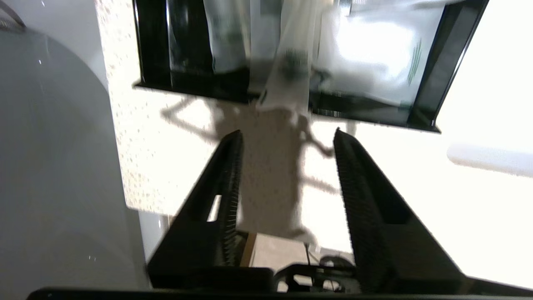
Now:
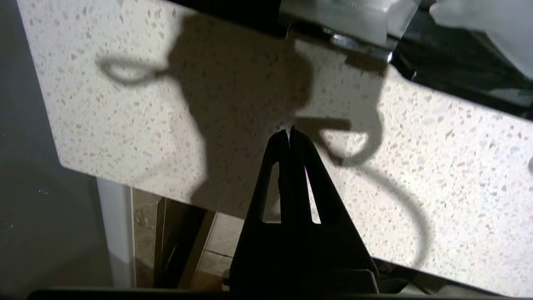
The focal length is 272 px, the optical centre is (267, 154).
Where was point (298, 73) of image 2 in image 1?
[274, 121]
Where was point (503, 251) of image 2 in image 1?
[467, 235]
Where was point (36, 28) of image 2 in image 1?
[119, 118]
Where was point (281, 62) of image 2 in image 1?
[262, 116]
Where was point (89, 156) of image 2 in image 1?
[145, 197]
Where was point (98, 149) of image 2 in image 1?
[152, 190]
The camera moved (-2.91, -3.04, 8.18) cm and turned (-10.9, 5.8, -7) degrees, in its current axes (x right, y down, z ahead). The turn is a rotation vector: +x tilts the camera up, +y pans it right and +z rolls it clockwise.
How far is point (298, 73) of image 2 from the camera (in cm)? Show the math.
In image 1: (274, 121)
Lens distortion: small
Corrected for the turn = (274, 121) rotated by (10.9, -5.8, 7) degrees = (254, 66)
Shift in x = 254 - 298 = -44 px
Pixels from centre = 254 - 267 = -13 px
Depth = (focal length * move right - pixels from centre * move ahead) / shift = (272 * (-2.91) - (-13) * 8.18) / (-44) = (-791.52 - (-106.34)) / (-44) = -685.18 / (-44) = 15.6 cm
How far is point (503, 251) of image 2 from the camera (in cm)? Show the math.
In image 1: (467, 235)
Lens distortion: small
Corrected for the turn = (467, 235) rotated by (10.9, -5.8, 7) degrees = (413, 197)
Shift in x = 413 - 503 = -90 px
Pixels from centre = 413 - 267 = 146 px
Depth = (focal length * move right - pixels from centre * move ahead) / shift = (272 * (-2.91) - 146 * 8.18) / (-90) = (-791.52 - 1194.28) / (-90) = -1985.8 / (-90) = 22.1 cm
